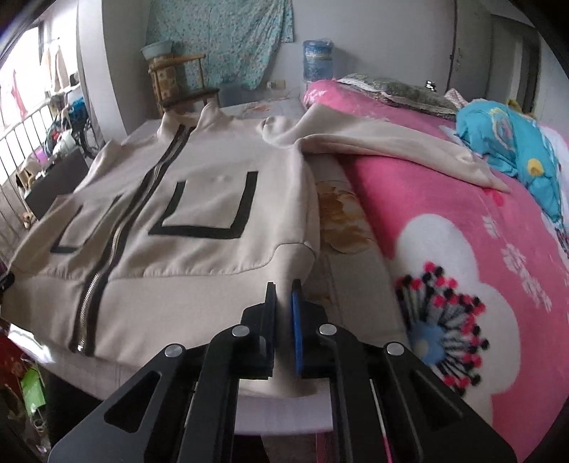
Depth check: which is nearer the camera, point (286, 232) or the pillow at (402, 93)? Answer in a sentence.
Comparing point (286, 232) with the pillow at (402, 93), the nearer to the camera is point (286, 232).
Check if point (154, 213) is closer to camera than point (150, 116).
Yes
Say the depth of the pink flowered blanket at (462, 249). Answer in a sentence.
The depth at the pink flowered blanket at (462, 249) is 0.169 metres.
